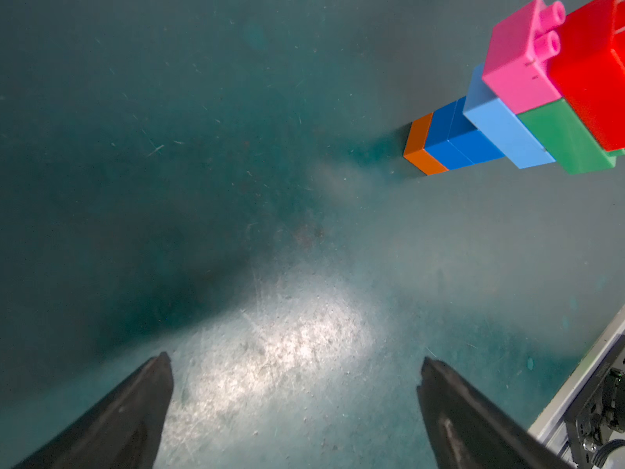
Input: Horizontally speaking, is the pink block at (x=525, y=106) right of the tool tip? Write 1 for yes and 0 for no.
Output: 1
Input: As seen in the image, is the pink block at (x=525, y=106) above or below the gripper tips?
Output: above
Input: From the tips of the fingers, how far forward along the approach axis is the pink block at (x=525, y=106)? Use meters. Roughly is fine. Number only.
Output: 0.08
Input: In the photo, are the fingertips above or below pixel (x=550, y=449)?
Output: above
